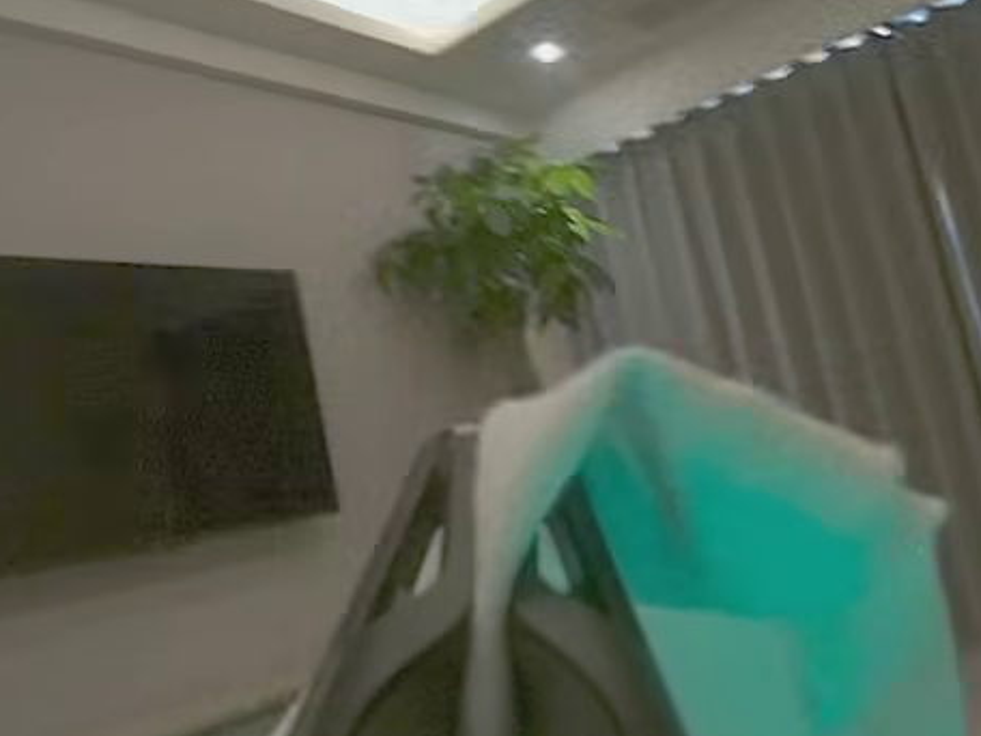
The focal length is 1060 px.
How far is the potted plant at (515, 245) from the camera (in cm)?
352.3
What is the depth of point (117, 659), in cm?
245.1
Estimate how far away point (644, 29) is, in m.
3.909
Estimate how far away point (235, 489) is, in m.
2.724
